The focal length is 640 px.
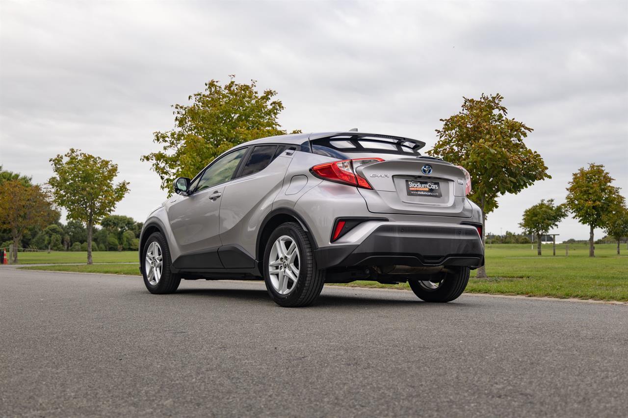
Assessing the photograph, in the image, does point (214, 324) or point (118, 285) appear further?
point (118, 285)

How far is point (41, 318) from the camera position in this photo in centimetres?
591

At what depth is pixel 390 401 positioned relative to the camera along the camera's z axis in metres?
2.82

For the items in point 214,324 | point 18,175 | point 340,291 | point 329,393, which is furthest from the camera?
point 18,175

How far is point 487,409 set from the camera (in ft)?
8.79

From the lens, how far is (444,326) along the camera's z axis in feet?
16.5

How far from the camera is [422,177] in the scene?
6.40 metres

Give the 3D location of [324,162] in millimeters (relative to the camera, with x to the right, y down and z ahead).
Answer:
(99, -458, 6246)

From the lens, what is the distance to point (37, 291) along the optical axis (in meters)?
9.63

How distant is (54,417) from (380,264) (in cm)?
380

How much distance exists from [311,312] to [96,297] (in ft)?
11.6

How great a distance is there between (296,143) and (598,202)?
4132 cm

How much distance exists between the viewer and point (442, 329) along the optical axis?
4824 mm

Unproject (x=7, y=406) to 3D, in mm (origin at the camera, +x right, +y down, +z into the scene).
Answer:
(-1365, 879, 2824)

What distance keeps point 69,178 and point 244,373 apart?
35.8m

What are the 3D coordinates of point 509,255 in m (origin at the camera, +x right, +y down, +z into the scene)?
(14.65, 3.46, 47.59)

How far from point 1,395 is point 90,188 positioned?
3528 cm

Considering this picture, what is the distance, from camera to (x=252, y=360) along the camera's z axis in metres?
3.73

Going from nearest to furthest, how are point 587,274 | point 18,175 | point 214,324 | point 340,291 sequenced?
point 214,324
point 340,291
point 587,274
point 18,175

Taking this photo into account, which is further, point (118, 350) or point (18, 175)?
point (18, 175)

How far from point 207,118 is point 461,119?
1146cm

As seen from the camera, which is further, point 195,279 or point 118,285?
point 118,285

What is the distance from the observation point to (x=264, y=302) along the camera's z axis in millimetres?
7281
